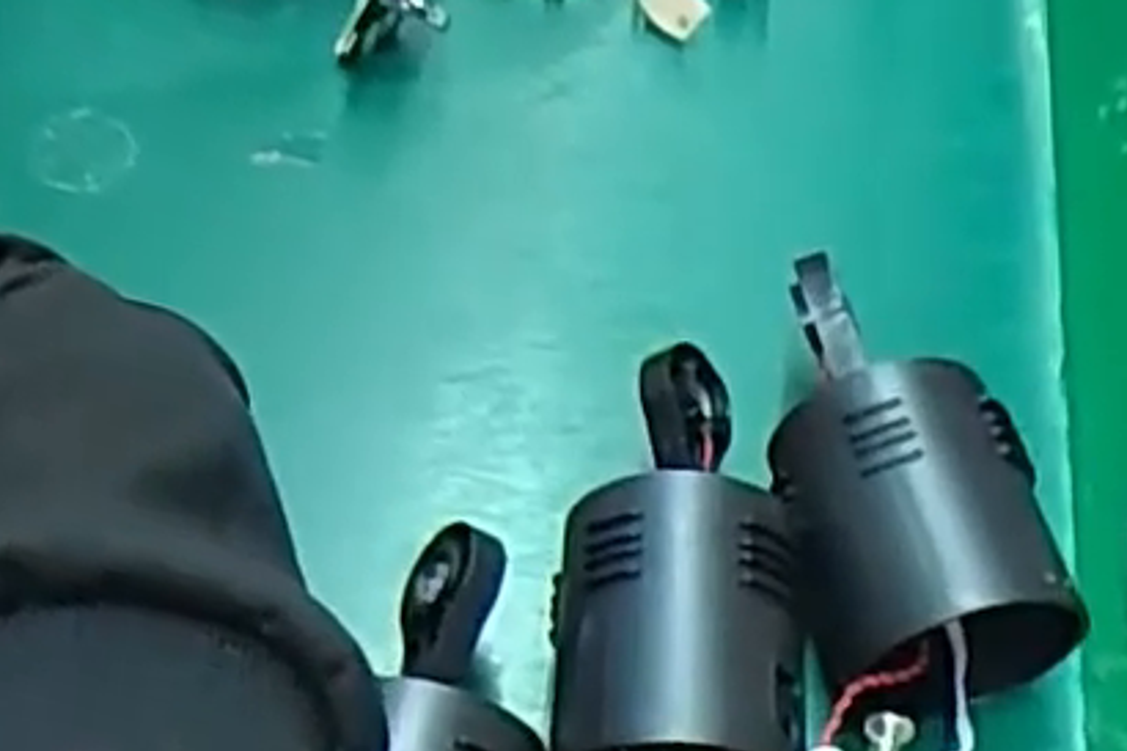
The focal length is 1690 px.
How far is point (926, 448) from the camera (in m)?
0.370
